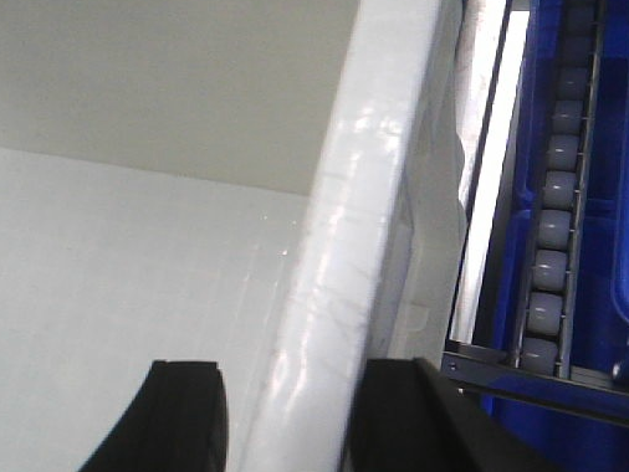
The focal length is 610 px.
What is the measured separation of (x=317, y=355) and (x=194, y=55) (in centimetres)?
20.0

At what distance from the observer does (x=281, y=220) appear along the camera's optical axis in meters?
0.357

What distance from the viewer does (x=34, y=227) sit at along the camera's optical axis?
1.267ft

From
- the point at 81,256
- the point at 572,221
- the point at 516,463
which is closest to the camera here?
the point at 516,463

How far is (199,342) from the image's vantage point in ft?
1.109

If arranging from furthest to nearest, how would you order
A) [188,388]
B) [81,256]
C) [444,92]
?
[81,256] → [444,92] → [188,388]

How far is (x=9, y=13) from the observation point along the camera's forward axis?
275 mm

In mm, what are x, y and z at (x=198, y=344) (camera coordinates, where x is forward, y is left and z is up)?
(338, 64, -60)

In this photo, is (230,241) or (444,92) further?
(230,241)

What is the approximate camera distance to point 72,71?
303 mm

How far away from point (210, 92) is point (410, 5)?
18.5 cm

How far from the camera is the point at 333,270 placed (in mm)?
104

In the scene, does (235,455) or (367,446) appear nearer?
(367,446)

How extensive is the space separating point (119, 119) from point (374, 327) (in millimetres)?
270

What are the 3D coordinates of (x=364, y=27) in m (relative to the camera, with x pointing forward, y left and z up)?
(0.119, -0.010, 0.040)

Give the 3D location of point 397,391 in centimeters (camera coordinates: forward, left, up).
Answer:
(10.4, -1.4, -2.6)

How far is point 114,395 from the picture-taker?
1.112 ft

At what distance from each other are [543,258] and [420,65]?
1.223 ft

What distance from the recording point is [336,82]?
261mm

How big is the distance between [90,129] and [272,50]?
0.154m

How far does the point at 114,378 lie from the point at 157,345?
1.17 inches

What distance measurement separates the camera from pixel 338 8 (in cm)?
22.1

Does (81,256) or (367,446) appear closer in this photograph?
(367,446)
